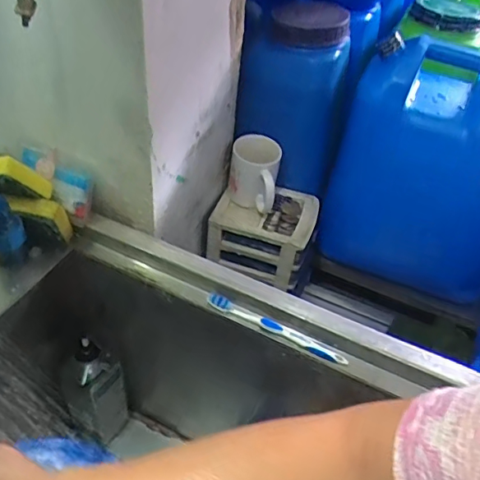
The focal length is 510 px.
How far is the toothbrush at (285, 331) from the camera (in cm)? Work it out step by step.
Opposite edges: (207, 297), (348, 364)
Actual size parallel to the image plane ≈ 18.1 cm
Size in the image = sqrt((348 - 207)^2 + (364 - 297)^2) = 156 px
Depth = focal length * actual size / size in the image = 510 * 18.1 / 156 = 59.2 cm
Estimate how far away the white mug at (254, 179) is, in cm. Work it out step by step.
Opposite edges: (260, 134), (247, 208)
Actual size parallel to the image plane ≈ 12.3 cm
Size in the image = sqrt((260 - 247)^2 + (208 - 134)^2) = 75 px
Depth = focal length * actual size / size in the image = 510 * 12.3 / 75 = 83.6 cm
